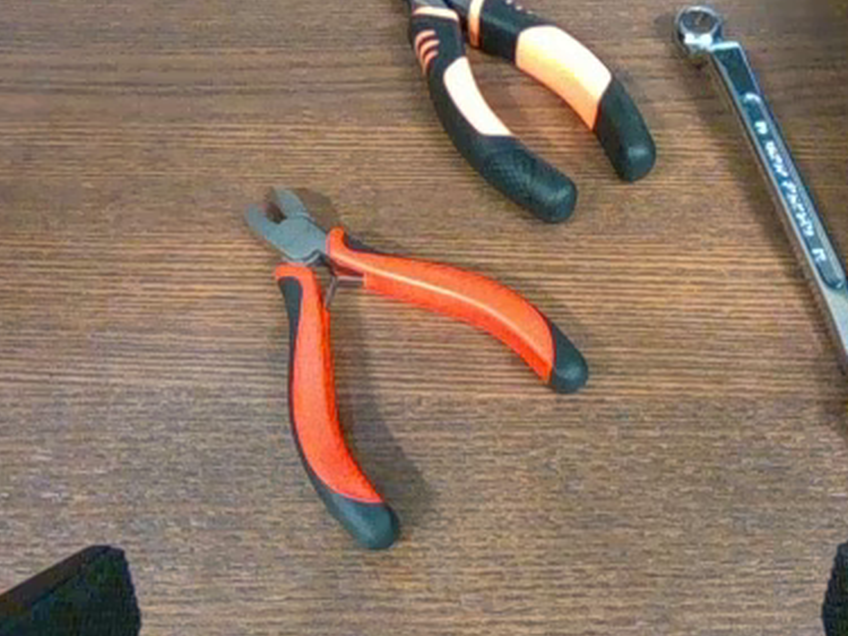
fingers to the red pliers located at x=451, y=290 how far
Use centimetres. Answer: 11.3
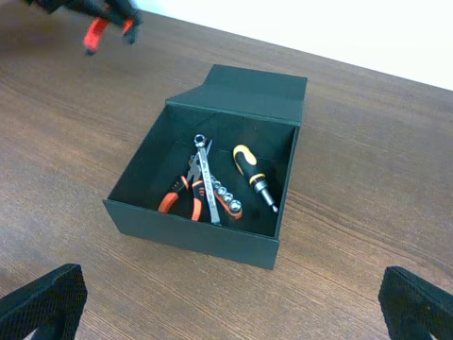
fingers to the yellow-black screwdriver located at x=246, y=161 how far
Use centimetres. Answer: 35.7
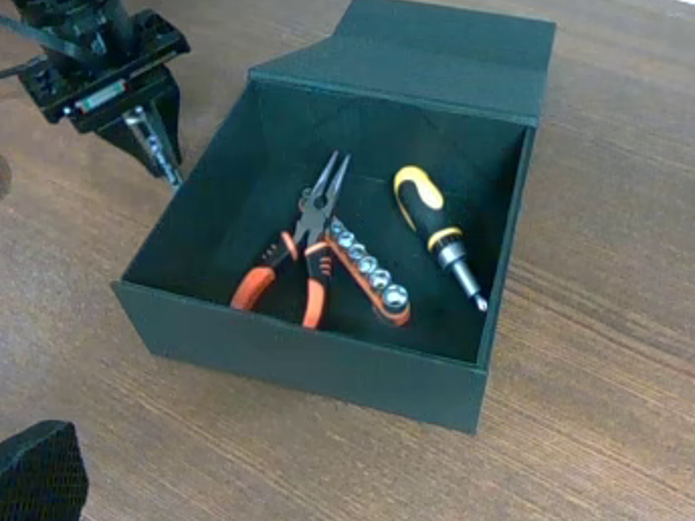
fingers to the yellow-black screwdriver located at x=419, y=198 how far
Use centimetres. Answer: 36.1
